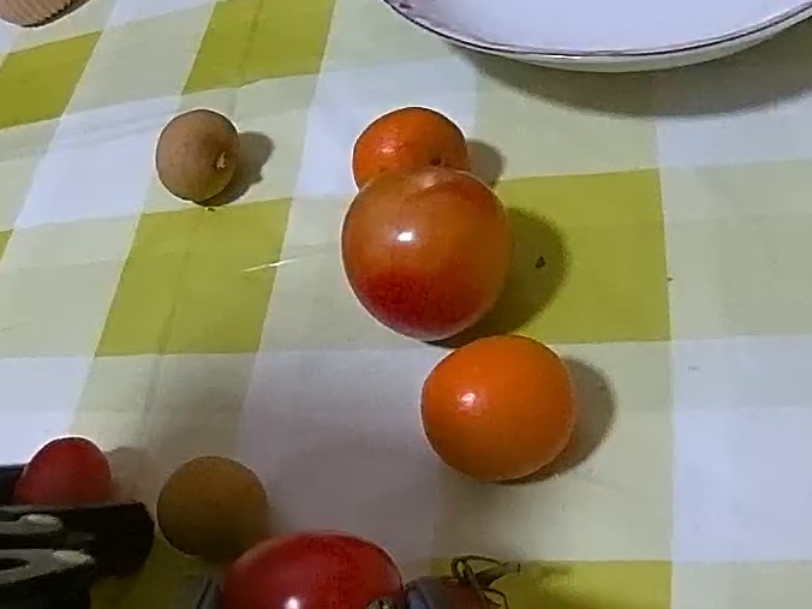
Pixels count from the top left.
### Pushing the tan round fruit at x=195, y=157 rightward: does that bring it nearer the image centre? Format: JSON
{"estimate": "yes"}

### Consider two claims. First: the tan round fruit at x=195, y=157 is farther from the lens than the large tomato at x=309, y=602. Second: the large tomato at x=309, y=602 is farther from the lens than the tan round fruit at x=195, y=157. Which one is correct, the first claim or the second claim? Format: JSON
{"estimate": "the first claim"}

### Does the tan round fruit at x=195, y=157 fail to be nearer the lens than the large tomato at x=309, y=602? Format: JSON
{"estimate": "yes"}

